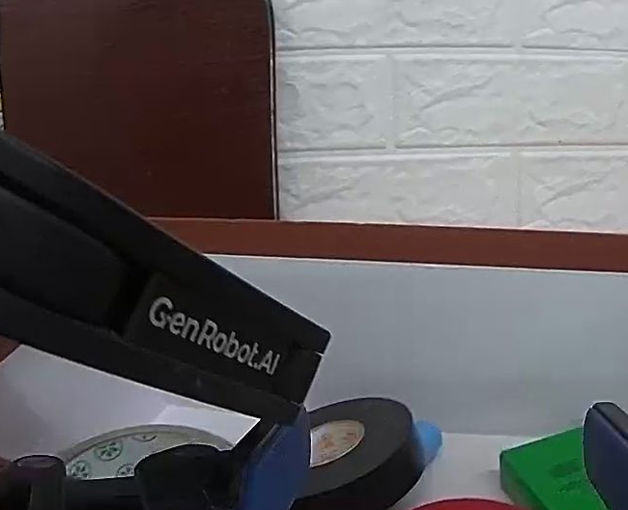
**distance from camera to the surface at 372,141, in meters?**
0.532

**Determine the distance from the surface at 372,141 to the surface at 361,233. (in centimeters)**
22.7

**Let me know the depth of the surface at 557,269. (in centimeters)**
30.0

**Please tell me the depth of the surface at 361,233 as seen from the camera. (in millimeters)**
319

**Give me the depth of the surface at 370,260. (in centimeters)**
32.2

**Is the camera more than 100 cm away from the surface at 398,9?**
no

